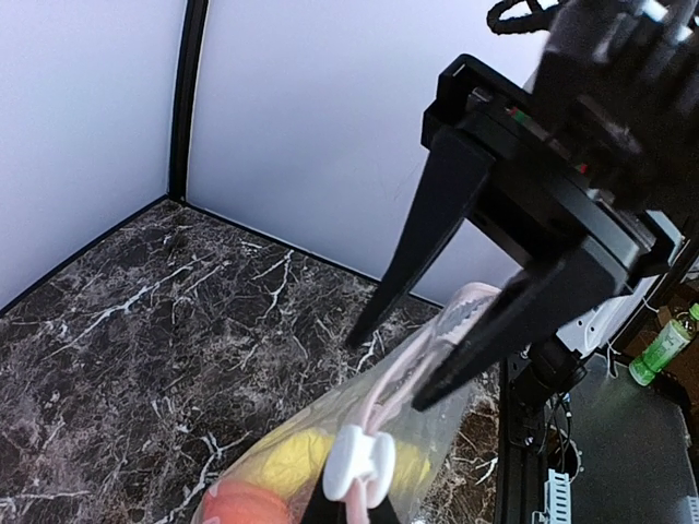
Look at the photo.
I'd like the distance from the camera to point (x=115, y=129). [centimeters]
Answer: About 52.8 cm
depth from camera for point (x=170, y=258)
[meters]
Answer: About 0.577 m
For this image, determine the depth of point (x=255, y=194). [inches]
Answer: About 28.9 in
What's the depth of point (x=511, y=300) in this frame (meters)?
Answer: About 0.115 m
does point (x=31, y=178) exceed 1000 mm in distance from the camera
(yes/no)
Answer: No
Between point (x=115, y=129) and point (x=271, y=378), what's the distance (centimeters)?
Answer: About 48.0 cm
